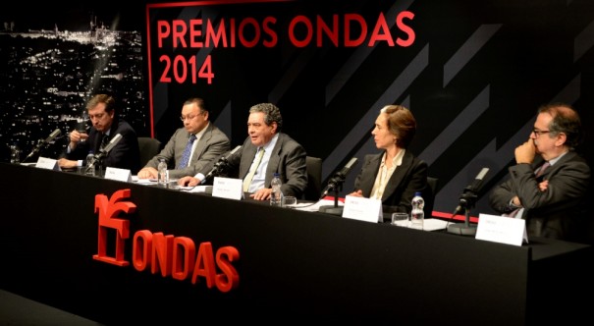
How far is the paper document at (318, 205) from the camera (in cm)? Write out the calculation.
Endpoints: (294, 209), (342, 201)
True size ≈ 23.3 cm
Size in pixels = √((342 - 294)² + (209 - 201)²) = 49 px
Focal length ≈ 790 px
Distance = focal length · true size / size in pixels = 790 · 23.3 / 49 = 375.7 cm
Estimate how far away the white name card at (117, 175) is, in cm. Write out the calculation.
Endpoints: (104, 172), (131, 176)
True size ≈ 14.9 cm
Size in pixels = √((131 - 104)² + (176 - 172)²) = 27 px
Distance = focal length · true size / size in pixels = 790 · 14.9 / 27 = 436.0 cm
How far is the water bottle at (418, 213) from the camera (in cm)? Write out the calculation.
Endpoints: (418, 191), (416, 228)
True size ≈ 15.0 cm
Size in pixels = √((418 - 416)² + (228 - 191)²) = 37 px
Distance = focal length · true size / size in pixels = 790 · 15.0 / 37 = 320.3 cm
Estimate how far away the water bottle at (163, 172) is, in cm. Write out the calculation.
Endpoints: (163, 158), (163, 186)
True size ≈ 15.9 cm
Size in pixels = 186 - 158 = 28 px
Distance = focal length · true size / size in pixels = 790 · 15.9 / 28 = 448.6 cm
